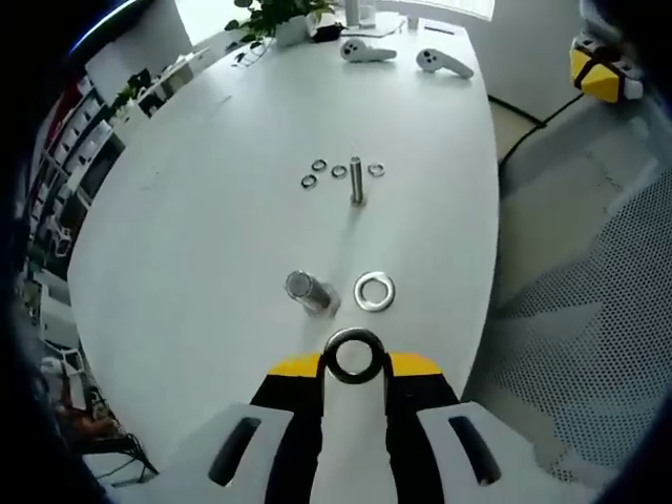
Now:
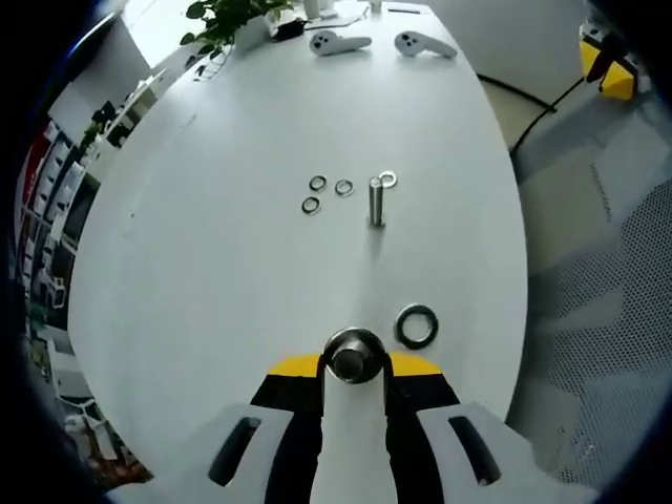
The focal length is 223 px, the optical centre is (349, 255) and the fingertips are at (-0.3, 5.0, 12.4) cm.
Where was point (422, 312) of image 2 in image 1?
[382, 280]
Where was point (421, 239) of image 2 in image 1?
[395, 221]
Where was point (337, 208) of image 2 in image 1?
[330, 187]
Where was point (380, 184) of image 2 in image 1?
[361, 163]
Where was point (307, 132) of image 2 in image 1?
[320, 125]
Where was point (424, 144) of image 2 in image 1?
[419, 146]
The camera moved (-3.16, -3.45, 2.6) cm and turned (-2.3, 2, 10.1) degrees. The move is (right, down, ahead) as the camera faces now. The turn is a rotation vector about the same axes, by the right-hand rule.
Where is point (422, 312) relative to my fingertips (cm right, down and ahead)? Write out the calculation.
Same point in image 1: (382, 280)
Lens distortion: too large to triangulate
Depth ≈ 16.7 cm
Right of the camera ≈ 5.8 cm
Down from the camera ≈ 4.6 cm
Offset = (right, down, depth) - fingertips = (5.8, 4.6, 16.7) - (-0.3, 5.0, 12.4) = (6.1, -0.4, 4.3) cm
Between the fingers? no
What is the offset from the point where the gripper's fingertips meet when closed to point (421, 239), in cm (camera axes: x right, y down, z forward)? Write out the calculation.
Same point in image 1: (395, 221)
Lens distortion: small
With the camera's turn undone = (395, 221) rotated by (2.3, -2, -10.1) degrees = (380, 205)
Parallax in x = 380 - 421 = -41 px
Pixels from centre = 380 - 349 = 31 px
Depth = (focal length * move right - pixels from centre * move ahead) / parallax = (223 * (-3.16) - 31 * 2.6) / (-41) = (-704.68 - 80.6) / (-41) = -785.28 / (-41) = 19.2 cm
Right of the camera ≈ 6.4 cm
Down from the camera ≈ -1.4 cm
Offset = (right, down, depth) - fingertips = (6.4, -1.4, 19.2) - (-0.3, 5.0, 12.4) = (6.7, -6.4, 6.8) cm
Between the fingers? no
